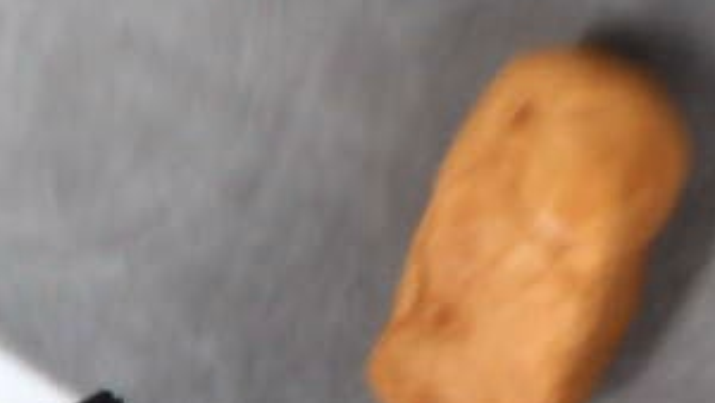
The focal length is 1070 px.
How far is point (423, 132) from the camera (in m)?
0.27
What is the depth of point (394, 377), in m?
0.23
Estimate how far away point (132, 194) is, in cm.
31.2
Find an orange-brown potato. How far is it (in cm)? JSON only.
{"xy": [563, 170], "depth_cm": 21.1}
